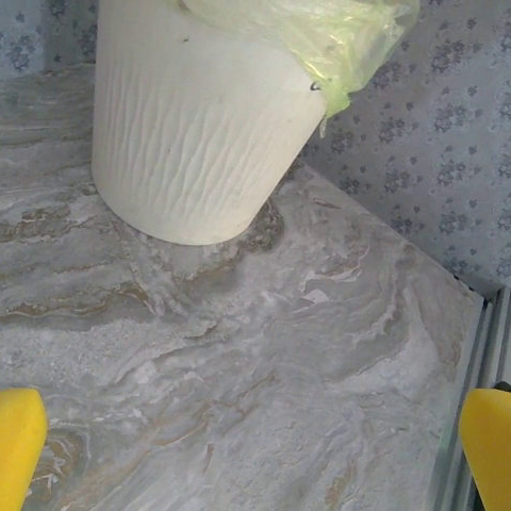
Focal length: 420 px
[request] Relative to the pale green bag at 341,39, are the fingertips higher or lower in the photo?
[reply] In the photo, the fingertips appear lower than the pale green bag at 341,39.
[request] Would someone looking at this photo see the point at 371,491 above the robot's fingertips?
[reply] No.
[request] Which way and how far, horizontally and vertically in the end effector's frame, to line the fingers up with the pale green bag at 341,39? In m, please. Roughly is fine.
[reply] The in-plane displacement from the gripper axis to the pale green bag at 341,39 amounts to 0.07 m right and 0.08 m up.
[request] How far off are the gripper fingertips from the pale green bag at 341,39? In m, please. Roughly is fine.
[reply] The pale green bag at 341,39 is located 0.30 m from the end effector's fingertips.
